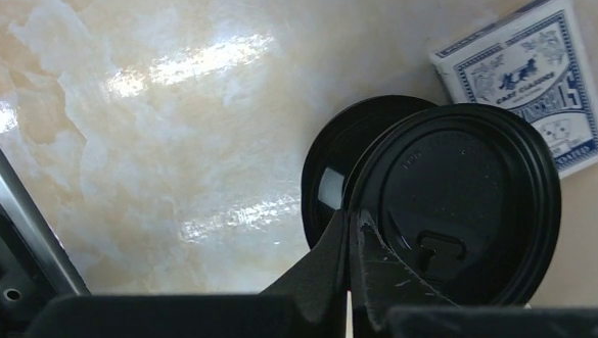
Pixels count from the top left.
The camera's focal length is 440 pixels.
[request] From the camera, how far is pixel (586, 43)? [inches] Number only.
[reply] 8.3
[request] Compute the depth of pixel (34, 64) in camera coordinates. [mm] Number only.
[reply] 223
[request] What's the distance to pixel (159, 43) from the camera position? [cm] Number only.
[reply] 21.7
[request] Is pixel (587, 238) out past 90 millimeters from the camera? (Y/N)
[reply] Y
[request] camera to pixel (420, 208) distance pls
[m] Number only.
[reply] 0.162
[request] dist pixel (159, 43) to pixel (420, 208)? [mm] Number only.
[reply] 145
